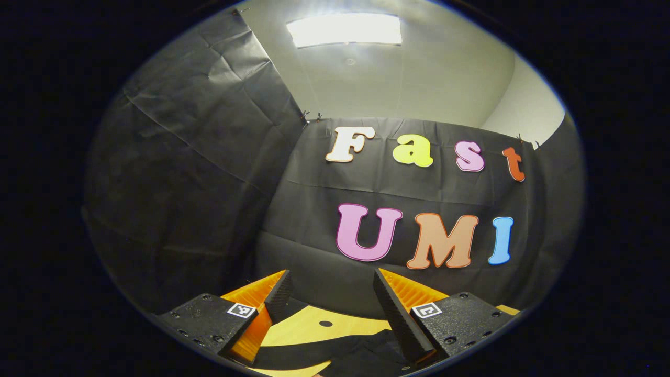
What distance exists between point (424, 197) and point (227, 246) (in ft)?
3.153

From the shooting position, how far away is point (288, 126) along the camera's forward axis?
1.025 m

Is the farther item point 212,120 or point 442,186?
point 442,186

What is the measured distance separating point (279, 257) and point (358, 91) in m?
1.345

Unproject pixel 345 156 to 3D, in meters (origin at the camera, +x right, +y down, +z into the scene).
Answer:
(0.062, -0.231, 0.989)

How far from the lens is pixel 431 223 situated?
64.1 centimetres

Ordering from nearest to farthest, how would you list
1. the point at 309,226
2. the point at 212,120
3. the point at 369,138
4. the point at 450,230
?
the point at 212,120 < the point at 450,230 < the point at 309,226 < the point at 369,138

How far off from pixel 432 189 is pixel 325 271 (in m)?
0.674

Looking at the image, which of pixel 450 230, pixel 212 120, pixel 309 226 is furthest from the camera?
pixel 309 226

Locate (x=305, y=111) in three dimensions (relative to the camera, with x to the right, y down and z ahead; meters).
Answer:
(-0.261, -0.786, 1.301)

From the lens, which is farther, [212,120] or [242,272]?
[242,272]

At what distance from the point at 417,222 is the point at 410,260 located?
195 mm

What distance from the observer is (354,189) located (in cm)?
85.8

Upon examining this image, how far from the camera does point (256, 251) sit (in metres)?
0.793

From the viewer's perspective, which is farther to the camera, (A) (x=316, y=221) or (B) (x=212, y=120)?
(A) (x=316, y=221)

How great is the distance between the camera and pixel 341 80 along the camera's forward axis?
38.61 inches

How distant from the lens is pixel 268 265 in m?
0.738

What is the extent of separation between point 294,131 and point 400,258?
3.714 ft

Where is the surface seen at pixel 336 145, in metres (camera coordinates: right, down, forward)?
(0.008, -0.332, 1.055)

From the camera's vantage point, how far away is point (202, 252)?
44.7 cm

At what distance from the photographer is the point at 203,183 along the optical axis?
475 millimetres

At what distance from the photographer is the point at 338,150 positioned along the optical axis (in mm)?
1032

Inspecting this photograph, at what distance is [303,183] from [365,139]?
508 millimetres
